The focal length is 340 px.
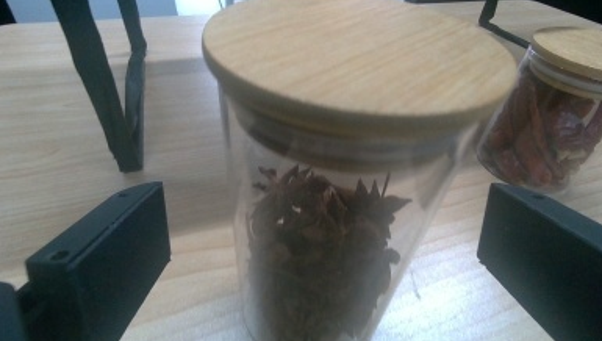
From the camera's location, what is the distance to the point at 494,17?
1.689 ft

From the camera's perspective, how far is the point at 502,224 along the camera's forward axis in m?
0.088

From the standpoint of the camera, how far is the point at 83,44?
0.497 feet

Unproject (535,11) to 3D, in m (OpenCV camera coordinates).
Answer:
(0.381, -0.258, 0.558)

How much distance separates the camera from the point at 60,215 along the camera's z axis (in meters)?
0.185

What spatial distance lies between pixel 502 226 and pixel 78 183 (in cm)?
22.1

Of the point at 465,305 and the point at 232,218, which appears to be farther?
the point at 232,218

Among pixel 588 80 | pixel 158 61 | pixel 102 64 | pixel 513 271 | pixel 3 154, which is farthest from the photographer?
pixel 158 61

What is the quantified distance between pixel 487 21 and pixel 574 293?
0.520m

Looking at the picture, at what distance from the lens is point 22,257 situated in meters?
0.164

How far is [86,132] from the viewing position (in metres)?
0.242

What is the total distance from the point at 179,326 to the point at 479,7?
0.641 m

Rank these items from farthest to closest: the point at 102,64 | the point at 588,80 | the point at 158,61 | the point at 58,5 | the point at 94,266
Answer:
the point at 158,61
the point at 588,80
the point at 102,64
the point at 58,5
the point at 94,266

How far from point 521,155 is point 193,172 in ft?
0.709

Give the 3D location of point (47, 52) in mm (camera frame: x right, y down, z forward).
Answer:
(-255, -119, 332)

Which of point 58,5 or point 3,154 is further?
point 3,154

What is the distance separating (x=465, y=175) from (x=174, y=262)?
19.7 cm

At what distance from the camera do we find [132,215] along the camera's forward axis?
0.073 m

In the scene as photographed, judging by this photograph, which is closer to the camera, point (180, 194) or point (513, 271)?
point (513, 271)

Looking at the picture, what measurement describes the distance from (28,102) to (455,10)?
22.90 inches

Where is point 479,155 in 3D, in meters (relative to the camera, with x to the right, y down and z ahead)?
(0.133, -0.011, 0.255)

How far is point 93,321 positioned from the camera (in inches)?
2.36

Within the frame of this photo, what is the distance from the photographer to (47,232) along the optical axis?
17.6 cm
